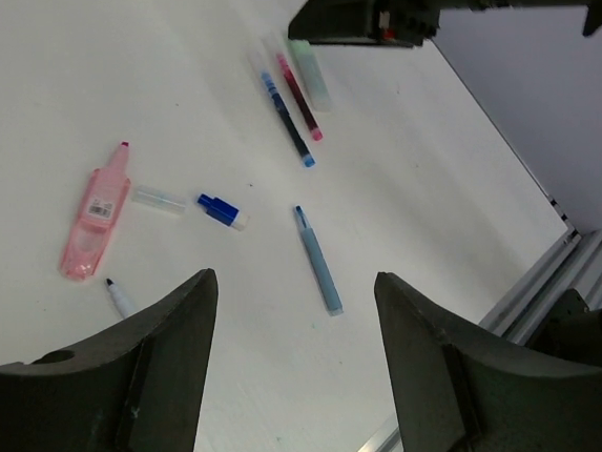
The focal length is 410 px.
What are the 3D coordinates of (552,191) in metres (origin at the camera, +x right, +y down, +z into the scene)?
(0.444, -0.060, 0.713)

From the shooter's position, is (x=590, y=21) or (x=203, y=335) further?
(x=590, y=21)

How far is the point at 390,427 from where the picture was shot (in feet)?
1.08

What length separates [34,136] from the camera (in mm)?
297

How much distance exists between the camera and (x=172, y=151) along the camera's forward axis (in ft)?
1.14

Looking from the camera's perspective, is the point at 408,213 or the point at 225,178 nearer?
the point at 225,178

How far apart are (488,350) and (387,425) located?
0.29 meters

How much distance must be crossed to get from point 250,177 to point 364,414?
0.733 ft

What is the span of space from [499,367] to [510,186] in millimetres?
603

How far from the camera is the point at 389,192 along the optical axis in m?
0.46

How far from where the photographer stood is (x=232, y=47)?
439 millimetres

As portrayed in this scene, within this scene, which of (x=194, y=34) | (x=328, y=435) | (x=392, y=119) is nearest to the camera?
(x=328, y=435)

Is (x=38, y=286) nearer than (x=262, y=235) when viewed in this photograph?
Yes

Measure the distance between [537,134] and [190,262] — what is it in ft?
2.16

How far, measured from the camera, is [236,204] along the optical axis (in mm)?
354

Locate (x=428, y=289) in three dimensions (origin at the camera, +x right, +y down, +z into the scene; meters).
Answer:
(0.131, 0.066, 0.420)

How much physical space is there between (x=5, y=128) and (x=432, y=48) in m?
0.61

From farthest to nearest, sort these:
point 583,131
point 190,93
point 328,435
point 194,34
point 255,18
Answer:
point 583,131 > point 255,18 > point 194,34 > point 190,93 > point 328,435

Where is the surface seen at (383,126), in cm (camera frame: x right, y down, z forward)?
(10.3, -12.3, 50.7)

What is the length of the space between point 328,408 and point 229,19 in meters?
0.41

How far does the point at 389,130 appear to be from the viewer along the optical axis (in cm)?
51.0

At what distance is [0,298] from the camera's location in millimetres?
244

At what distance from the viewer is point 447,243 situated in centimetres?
46.7
